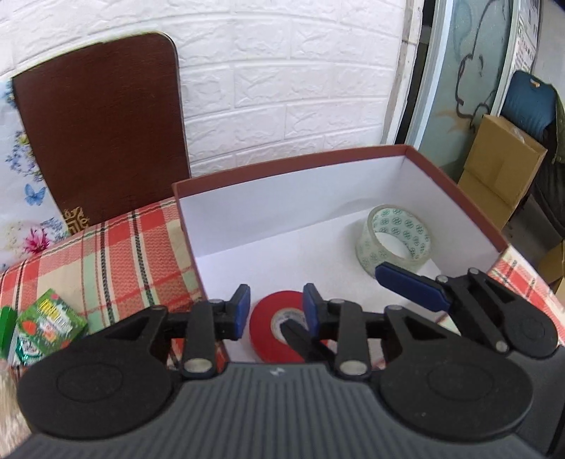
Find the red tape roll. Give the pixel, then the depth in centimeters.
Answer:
(271, 326), 22.1 centimeters

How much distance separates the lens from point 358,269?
29.5 centimetres

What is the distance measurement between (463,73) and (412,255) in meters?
0.763

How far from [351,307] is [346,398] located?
0.160ft

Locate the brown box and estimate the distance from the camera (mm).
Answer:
(455,186), 250 mm

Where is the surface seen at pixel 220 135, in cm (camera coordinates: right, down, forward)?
(-8.4, -14.6, 38.8)

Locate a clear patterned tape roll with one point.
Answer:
(397, 238)

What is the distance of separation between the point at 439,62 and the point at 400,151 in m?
0.455

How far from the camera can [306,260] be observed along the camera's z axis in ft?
0.980

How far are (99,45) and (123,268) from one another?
10.53 inches

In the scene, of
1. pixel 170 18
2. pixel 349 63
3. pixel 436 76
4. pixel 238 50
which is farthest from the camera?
pixel 436 76

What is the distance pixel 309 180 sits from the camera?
0.888ft

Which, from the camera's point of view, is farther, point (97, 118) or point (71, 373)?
point (97, 118)

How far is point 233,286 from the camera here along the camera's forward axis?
0.882 feet

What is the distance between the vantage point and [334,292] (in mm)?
273

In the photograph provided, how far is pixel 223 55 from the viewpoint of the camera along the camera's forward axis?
30.4 centimetres

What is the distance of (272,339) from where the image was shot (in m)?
0.214

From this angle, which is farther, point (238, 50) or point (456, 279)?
point (238, 50)

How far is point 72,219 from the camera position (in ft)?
0.977

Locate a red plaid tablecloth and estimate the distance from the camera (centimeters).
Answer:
[116, 254], 28.0 centimeters

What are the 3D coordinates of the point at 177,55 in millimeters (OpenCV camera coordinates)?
(-119, -213, 257)
